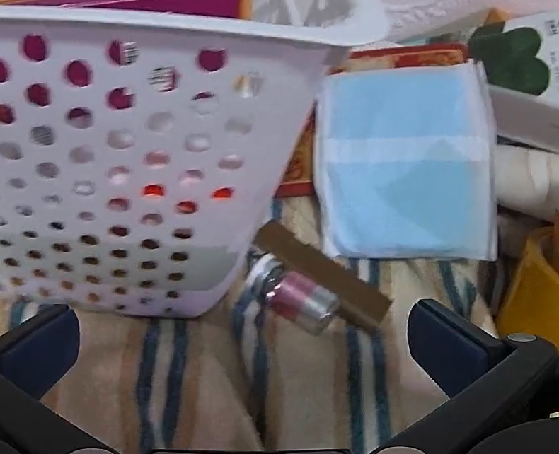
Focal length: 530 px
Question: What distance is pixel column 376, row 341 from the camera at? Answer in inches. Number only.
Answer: 10.0

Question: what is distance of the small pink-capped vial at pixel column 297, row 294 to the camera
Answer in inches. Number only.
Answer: 9.8

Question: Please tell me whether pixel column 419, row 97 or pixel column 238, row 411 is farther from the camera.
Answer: pixel column 419, row 97

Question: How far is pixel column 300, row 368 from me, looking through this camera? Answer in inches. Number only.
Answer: 9.1

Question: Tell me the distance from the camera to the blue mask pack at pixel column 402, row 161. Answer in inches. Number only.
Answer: 11.2

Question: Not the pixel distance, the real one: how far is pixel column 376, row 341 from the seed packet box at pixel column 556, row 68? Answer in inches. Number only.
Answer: 8.6

